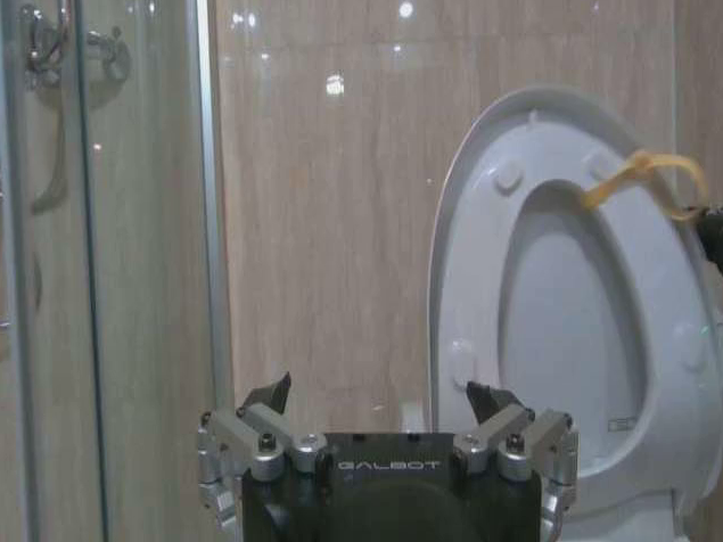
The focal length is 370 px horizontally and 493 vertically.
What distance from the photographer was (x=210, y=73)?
33.45 inches

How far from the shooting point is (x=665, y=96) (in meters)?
0.86

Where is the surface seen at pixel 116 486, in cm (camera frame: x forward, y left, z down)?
(53.2, 35.3, 23.3)

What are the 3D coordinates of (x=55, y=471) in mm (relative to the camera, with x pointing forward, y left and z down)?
(441, 365, 179)

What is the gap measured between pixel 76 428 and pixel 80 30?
37.4 centimetres

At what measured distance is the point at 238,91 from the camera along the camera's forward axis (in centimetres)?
88.3

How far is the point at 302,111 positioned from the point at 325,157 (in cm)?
9.9

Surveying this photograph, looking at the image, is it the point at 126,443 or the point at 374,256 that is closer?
the point at 126,443

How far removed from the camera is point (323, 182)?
86.4cm

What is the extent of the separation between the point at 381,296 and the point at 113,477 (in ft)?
1.81

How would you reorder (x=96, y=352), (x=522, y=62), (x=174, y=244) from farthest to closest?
(x=522, y=62), (x=174, y=244), (x=96, y=352)

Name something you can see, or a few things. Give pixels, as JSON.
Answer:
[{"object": "lid", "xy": [545, 314]}]

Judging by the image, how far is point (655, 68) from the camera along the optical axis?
85.6 centimetres

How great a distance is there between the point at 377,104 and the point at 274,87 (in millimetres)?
243

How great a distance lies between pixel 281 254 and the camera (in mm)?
867

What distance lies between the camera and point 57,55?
0.44 m

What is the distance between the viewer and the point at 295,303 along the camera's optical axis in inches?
34.04
